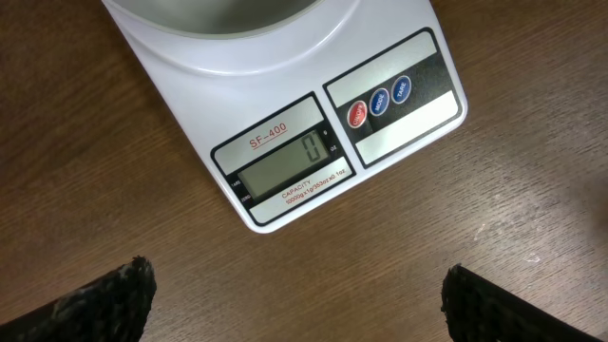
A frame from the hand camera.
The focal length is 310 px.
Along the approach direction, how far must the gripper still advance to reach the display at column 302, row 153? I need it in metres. 0.095
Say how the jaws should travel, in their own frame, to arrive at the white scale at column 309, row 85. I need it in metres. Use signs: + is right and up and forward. 0.003, 0.040, 0.103
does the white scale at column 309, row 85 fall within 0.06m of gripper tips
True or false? False
